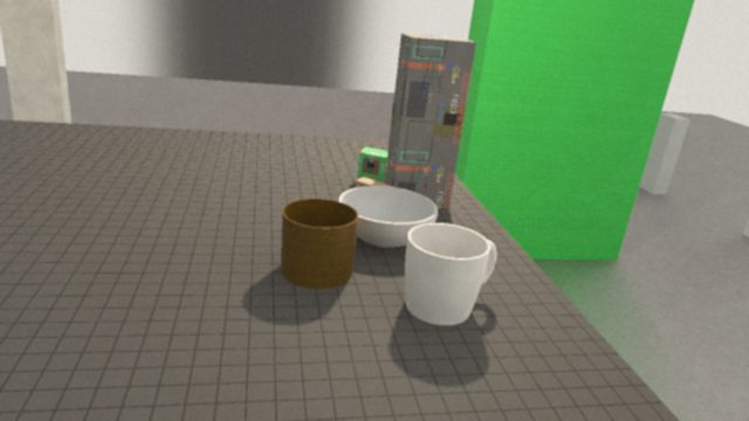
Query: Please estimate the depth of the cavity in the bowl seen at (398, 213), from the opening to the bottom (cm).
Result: 4.7
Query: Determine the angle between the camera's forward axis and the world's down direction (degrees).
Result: 68
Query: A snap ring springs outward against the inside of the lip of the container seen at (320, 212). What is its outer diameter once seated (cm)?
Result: 7.9
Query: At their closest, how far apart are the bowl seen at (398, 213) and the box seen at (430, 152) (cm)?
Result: 4.4
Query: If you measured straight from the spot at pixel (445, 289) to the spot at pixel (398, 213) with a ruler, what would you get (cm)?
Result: 24.6
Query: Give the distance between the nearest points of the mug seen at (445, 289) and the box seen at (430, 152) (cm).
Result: 22.5
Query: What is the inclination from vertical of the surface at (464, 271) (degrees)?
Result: 1
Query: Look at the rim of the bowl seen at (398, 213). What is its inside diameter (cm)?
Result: 12.0
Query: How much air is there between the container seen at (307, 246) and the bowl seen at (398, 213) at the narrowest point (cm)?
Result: 2.5
